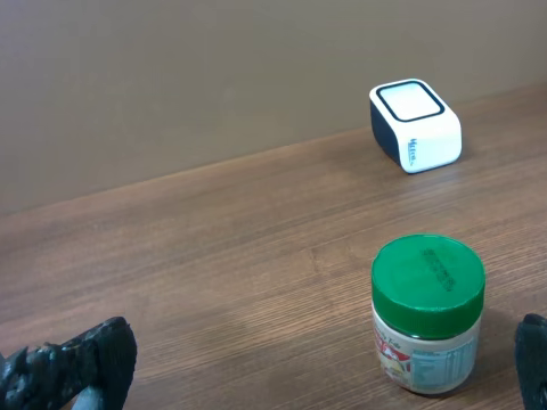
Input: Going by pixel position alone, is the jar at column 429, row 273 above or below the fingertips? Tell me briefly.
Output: In the image, the jar at column 429, row 273 is above the fingertips.
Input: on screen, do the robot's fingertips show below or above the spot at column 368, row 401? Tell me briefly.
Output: The robot's fingertips appear above the spot at column 368, row 401 in the picture.
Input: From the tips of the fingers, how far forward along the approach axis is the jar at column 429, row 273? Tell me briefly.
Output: Close to 10.3 centimetres.
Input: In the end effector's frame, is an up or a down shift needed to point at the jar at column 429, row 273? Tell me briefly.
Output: You'd move down.
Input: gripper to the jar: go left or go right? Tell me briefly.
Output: My answer: right.
